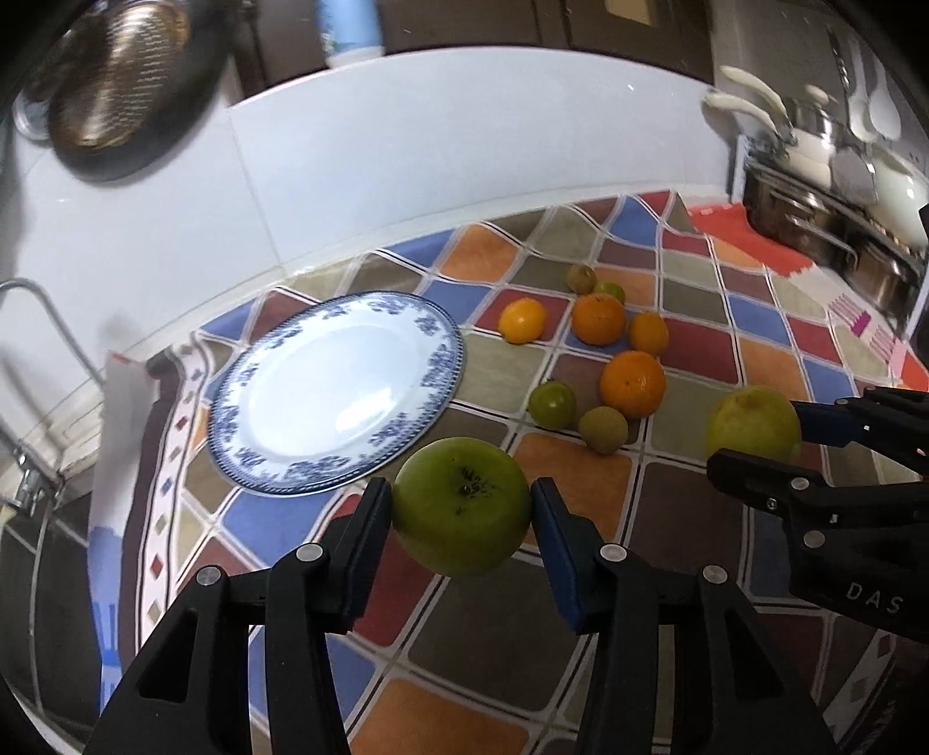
(1) the green apple near [463, 509], width
(in centimeters) Number only.
Solution: 4
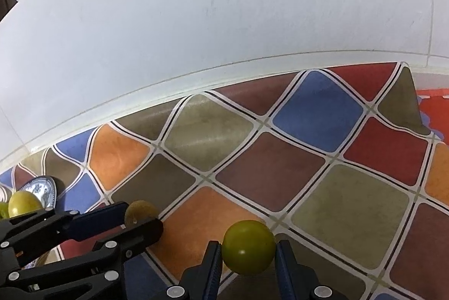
(2) the green fruit near [248, 245], width
(in centimeters) Number only.
Solution: 3
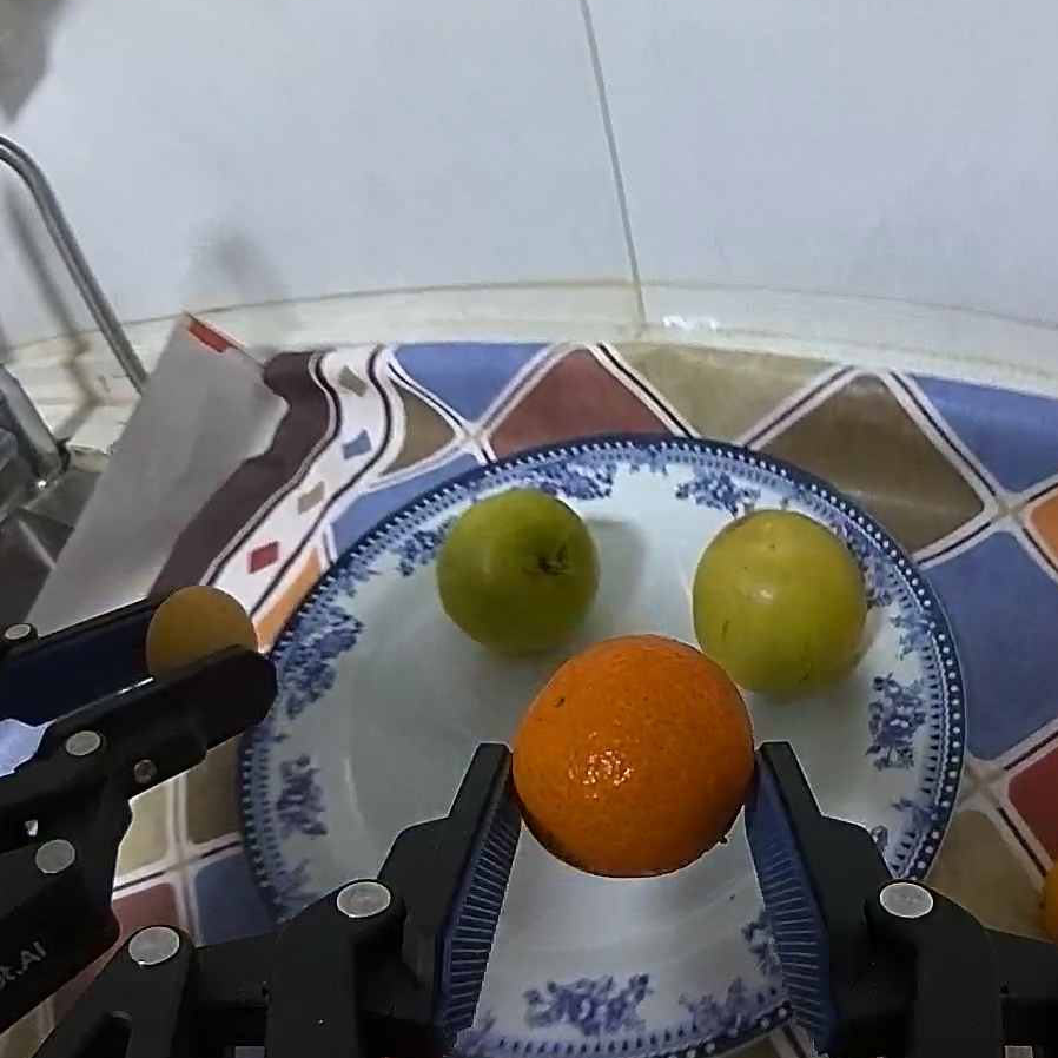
(3) the orange near [632, 753], width
(in centimeters) Number only.
Solution: 4
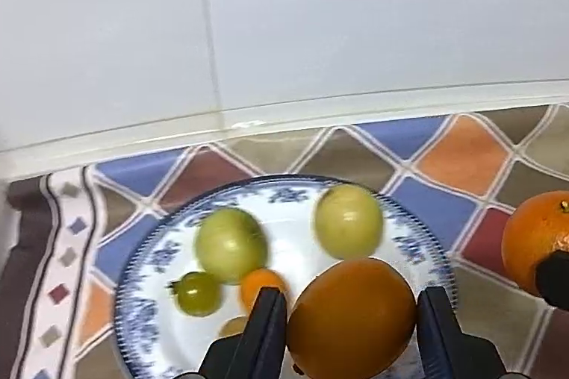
(4) the brownish-yellow fruit near [349, 327], width
(in centimeters) Number only.
Solution: 4
